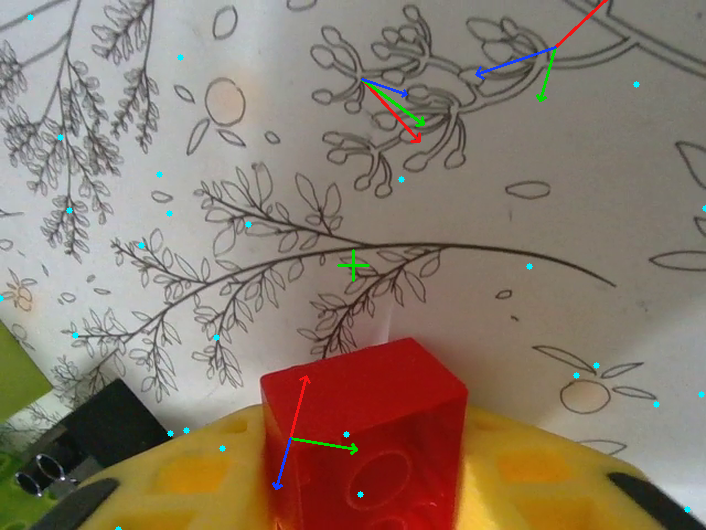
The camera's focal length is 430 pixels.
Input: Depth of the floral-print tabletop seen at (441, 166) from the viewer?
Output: 75 millimeters
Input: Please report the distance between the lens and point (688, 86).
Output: 60 millimeters
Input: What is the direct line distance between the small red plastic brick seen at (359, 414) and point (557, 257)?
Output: 43 millimeters
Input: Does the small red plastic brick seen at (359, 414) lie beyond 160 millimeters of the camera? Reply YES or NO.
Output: NO
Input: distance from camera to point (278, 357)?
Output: 103 millimeters
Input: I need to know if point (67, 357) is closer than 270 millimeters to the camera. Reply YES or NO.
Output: YES
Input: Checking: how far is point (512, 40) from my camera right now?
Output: 65 millimeters
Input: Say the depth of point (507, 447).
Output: 71 millimeters
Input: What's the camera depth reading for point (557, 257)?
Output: 74 millimeters
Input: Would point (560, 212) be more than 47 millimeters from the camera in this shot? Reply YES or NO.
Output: YES
